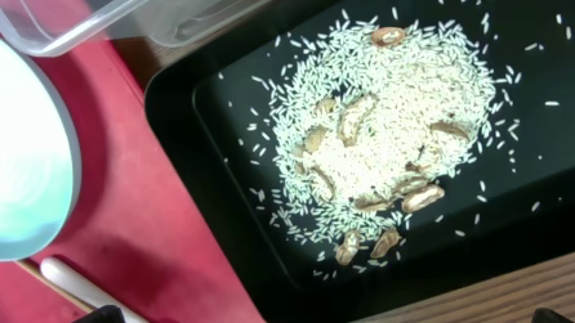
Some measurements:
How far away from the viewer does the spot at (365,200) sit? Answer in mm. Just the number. 269
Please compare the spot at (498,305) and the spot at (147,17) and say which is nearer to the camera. spot at (147,17)
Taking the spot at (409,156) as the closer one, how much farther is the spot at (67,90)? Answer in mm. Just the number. 60
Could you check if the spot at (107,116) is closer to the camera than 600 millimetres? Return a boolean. True
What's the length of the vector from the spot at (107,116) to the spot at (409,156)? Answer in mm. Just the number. 211
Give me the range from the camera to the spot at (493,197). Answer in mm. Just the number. 249
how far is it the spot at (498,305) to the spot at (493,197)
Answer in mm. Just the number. 79
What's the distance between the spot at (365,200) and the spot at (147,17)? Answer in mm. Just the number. 162
